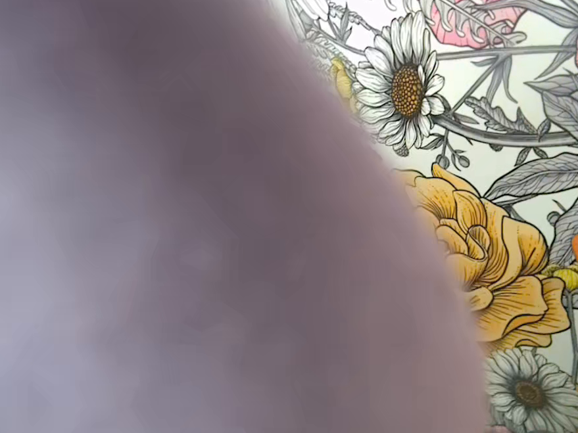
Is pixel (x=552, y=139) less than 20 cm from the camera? No
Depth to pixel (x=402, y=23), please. About 42.0 cm
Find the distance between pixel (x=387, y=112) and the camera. About 47.4 cm
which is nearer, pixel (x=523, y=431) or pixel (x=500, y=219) Pixel (x=500, y=219)
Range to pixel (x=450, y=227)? About 47.5 cm
